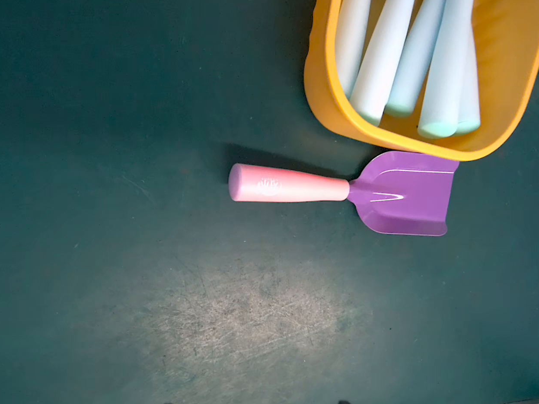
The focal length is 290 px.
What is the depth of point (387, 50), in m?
0.218
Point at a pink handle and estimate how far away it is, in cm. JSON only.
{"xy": [339, 191], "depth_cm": 24.4}
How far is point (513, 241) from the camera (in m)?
0.326
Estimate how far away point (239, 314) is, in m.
0.264
